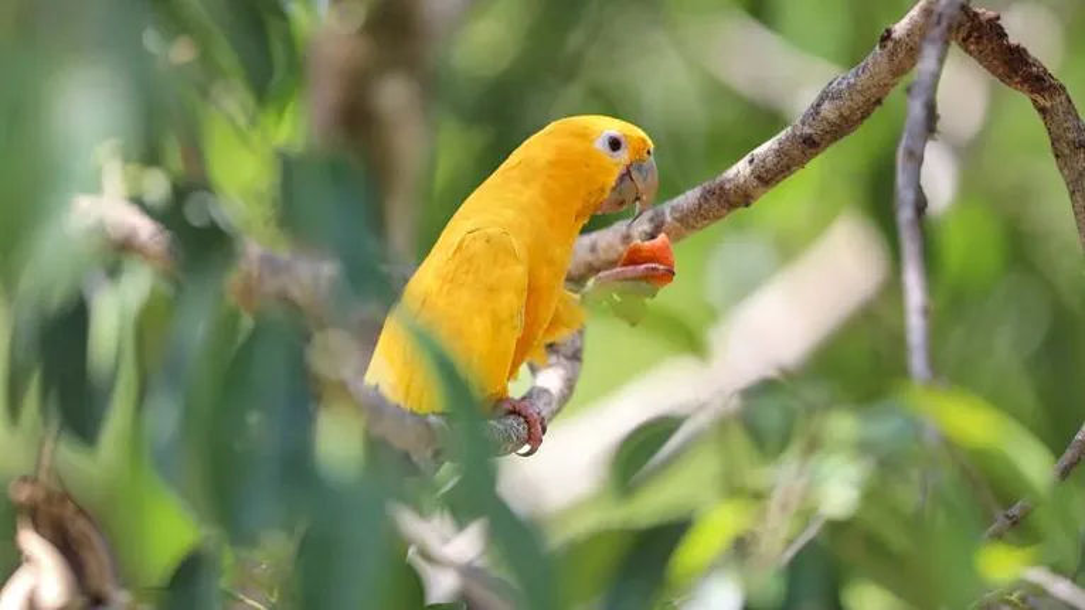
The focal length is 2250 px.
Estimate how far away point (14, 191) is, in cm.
101.9
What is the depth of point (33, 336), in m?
1.382
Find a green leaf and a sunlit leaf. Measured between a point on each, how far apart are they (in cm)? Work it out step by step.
Green leaf: pixel (261, 432), depth ≈ 121.3 cm
Sunlit leaf: pixel (987, 436), depth ≈ 126.4 cm
Difference in the image plane ≈ 40.2 cm
Depth difference = 126.4 − 121.3 = 5.1 cm
Total distance = √(difference in the image plane² + depth difference²) = √(40.2² + 5.1²) = 40.5 cm
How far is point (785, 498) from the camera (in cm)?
140.2
